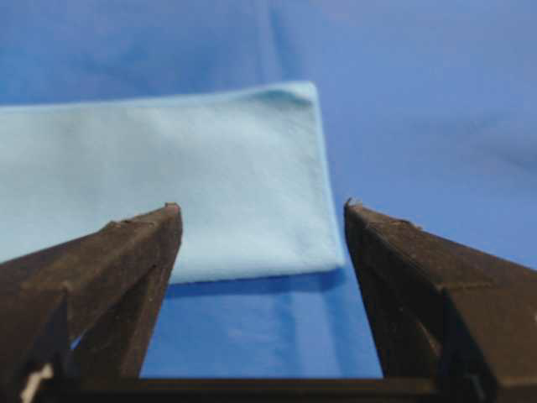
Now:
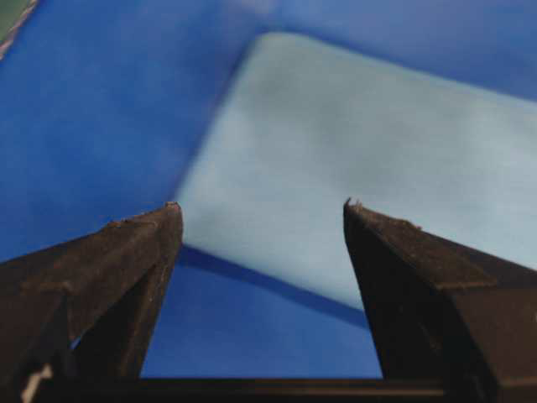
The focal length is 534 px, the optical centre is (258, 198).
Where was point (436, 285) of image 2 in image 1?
on the gripper
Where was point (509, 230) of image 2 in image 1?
[105, 200]
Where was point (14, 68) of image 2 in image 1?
out of view
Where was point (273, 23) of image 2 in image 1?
out of view
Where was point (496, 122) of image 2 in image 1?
[93, 128]
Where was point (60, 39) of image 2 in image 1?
out of view
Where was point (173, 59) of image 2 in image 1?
out of view
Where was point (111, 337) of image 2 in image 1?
on the gripper
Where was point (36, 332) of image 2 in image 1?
on the gripper
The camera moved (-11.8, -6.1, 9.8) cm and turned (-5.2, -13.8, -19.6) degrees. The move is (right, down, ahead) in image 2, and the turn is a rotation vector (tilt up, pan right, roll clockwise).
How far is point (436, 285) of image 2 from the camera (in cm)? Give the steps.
Match in image 1: it moves with the camera, so can't triangulate
Depth by eye: about 9.6 cm
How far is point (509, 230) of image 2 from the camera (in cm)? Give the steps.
Match in image 1: (105, 200)
Lens distortion: small
With the camera's turn undone = (105, 200) rotated by (5.2, 13.8, 19.6) degrees = (251, 124)
Shift in x = 251 - 509 = -258 px
Pixels from centre = 251 - 258 = -7 px
Depth = (focal length * move right - pixels from centre * move ahead) / shift = (534 * (-11.8) - (-7) * 9.8) / (-258) = (-6301.2 - (-68.6)) / (-258) = -6232.6 / (-258) = 24.2 cm
